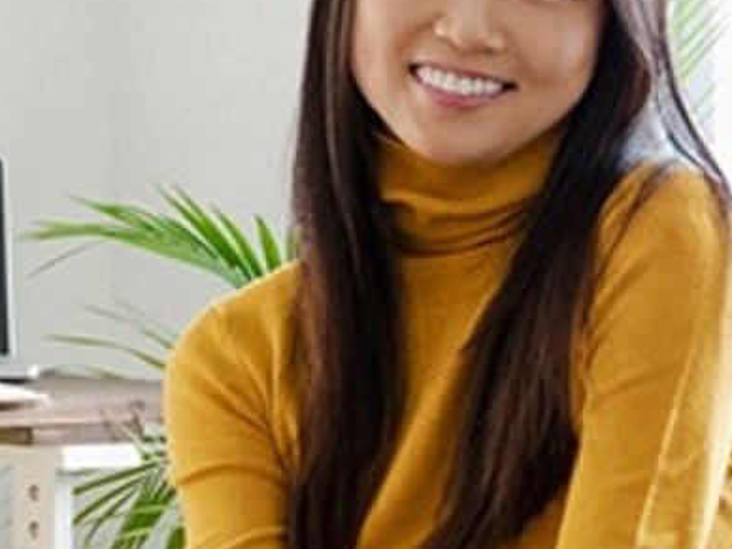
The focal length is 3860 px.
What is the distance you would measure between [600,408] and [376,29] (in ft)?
0.84

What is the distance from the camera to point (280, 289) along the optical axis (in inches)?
88.2

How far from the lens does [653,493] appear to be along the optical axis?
2.04m

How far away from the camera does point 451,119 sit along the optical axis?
2121 mm

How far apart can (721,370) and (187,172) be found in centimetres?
198

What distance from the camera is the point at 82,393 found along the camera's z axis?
3.37m

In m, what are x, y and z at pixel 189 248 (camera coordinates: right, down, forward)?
(-0.16, -0.02, 3.48)

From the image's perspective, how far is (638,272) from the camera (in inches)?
82.2

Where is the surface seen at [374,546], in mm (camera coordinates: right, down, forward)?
(4, 149, 2140)

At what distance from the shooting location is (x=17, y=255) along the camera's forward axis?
13.1ft

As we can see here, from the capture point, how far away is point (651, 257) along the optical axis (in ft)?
6.86

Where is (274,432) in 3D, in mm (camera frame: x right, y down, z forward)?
(-52, 90, 2200)

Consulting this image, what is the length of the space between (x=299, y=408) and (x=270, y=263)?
1351 mm

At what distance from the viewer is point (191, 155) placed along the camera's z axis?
4015mm

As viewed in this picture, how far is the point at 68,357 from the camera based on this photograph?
404 centimetres
